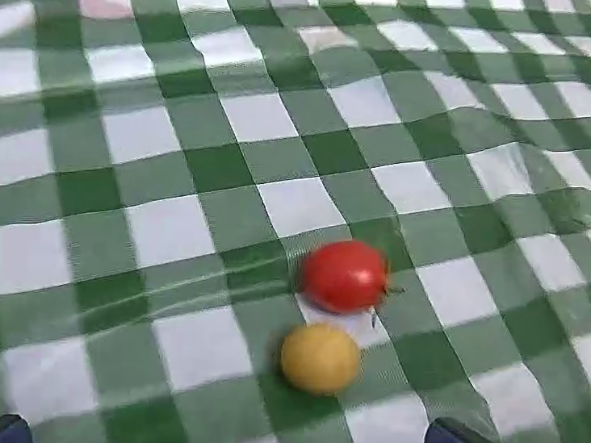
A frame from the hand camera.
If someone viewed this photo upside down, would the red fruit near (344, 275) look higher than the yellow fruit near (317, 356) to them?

no

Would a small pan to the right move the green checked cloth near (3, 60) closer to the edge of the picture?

yes

